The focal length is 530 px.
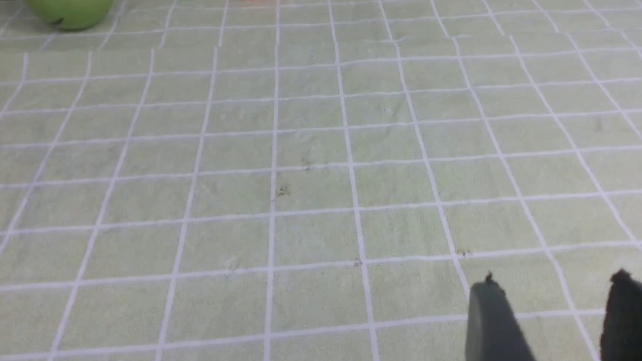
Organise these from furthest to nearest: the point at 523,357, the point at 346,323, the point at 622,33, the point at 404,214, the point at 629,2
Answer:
the point at 629,2
the point at 622,33
the point at 404,214
the point at 346,323
the point at 523,357

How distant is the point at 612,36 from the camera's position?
1.448 feet

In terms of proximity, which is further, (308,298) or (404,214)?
(404,214)

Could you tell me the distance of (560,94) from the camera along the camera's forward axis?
1.252ft

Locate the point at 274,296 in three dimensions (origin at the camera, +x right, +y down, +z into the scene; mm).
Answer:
(-23, 57, 264)

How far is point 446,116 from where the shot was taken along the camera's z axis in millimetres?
368

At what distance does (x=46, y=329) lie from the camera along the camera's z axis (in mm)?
254

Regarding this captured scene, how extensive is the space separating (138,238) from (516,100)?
26.8 cm

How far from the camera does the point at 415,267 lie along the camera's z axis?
10.76 inches

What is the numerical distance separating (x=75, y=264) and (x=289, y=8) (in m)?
0.313

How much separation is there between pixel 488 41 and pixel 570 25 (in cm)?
8.2

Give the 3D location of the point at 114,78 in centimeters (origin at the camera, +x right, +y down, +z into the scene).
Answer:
(-15.7, -7.8, 41.6)

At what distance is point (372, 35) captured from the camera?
45.6 cm

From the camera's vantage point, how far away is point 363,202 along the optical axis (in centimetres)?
30.9

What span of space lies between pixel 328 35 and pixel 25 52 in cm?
24.8

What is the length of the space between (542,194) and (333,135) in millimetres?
135

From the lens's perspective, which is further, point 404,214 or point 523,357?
point 404,214

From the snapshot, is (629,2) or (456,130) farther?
(629,2)

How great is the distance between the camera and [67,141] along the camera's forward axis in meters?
0.361

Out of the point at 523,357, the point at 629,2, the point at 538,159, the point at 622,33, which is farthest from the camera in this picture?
the point at 629,2

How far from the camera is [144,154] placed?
0.348 m

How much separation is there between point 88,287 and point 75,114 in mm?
158

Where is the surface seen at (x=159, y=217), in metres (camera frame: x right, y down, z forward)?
(-0.092, 0.021, 0.307)
